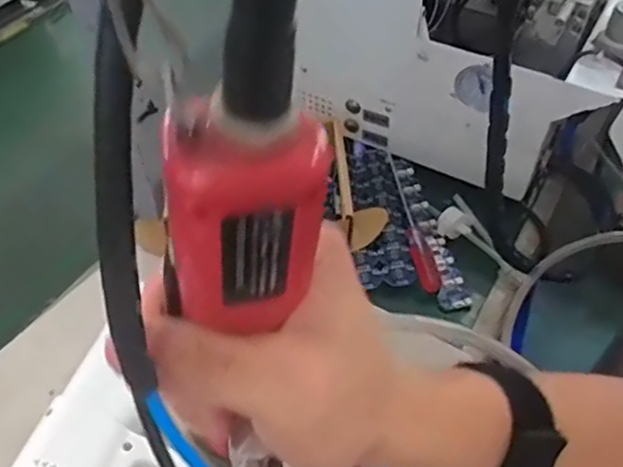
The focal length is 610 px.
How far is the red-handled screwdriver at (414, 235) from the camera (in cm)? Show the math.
Edge pixels: (388, 155), (435, 295)
Actual span across the view ≈ 14.0 cm
Apparent span = √((435 - 388)² + (295 - 155)²) = 148 px
Distance = focal length · actual span / apparent span = 610 · 14.0 / 148 = 57.7 cm
